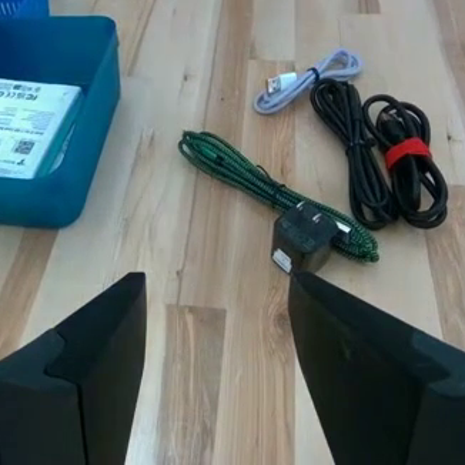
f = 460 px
Q1. Before the grasp: does the small black power adapter fit within a 20 millimetres grip aperture? (Y/N)
A1. N

